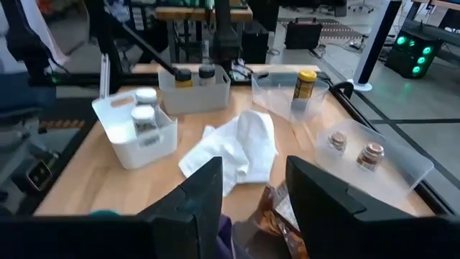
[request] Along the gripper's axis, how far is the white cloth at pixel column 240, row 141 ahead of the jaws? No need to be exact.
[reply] Approximately 40 centimeters
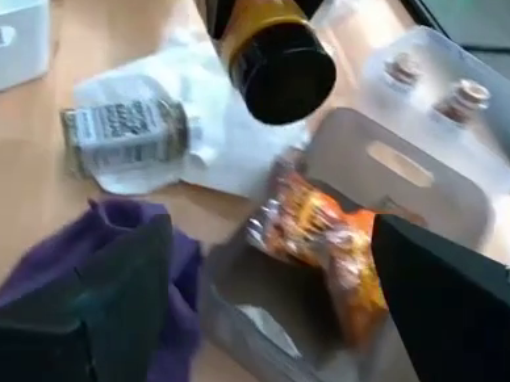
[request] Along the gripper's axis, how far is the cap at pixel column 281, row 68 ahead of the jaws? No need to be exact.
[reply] Approximately 10 centimeters
